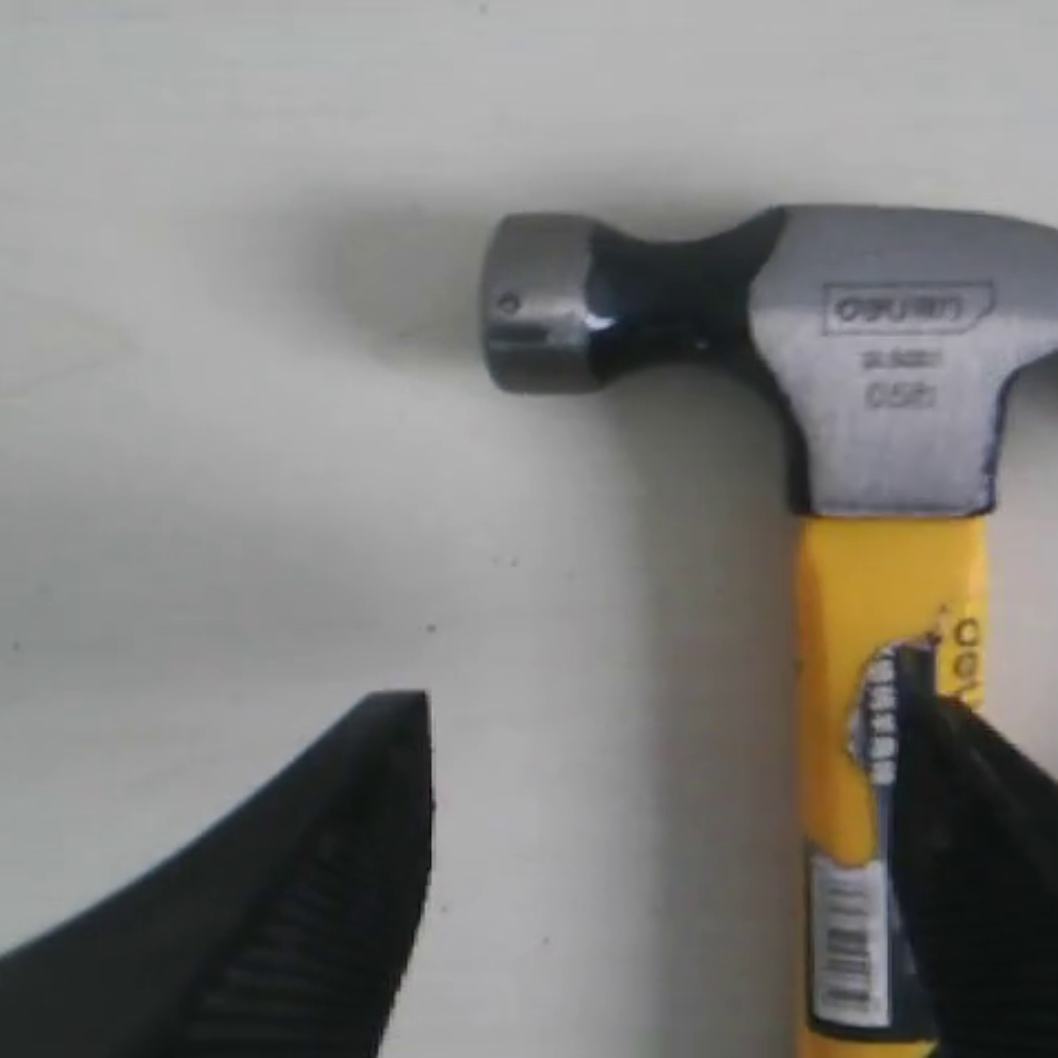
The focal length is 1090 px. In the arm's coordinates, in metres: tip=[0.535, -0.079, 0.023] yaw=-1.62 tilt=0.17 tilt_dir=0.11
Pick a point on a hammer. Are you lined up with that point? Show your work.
Hammer: at (884, 326)
Going straight down, the gripper lands at: (681, 649)
Error right in the image ≈ 0.024 m
Error up in the image ≈ 0.048 m
Image right, in the arm's axes = (cos(yaw), sin(yaw)) = (cos(-1.62), sin(-1.62)) = (-0.049, -0.999)
Image up, in the arm's axes = (-sin(yaw), cos(yaw)) = (0.999, -0.049)
Move = error right × image right + error up × image up = 0.024 × (-0.049, -0.999) + 0.048 × (0.999, -0.049) = (0.047, -0.026) m
Goal = tip + move = (0.535, -0.079) + (0.047, -0.026) = (0.582, -0.105) m
Length of the move = √(0.047² + (-0.026)²) = 0.054 m
Lined up (within 0.02 m)? 0.054 ≥ 0.02, so no
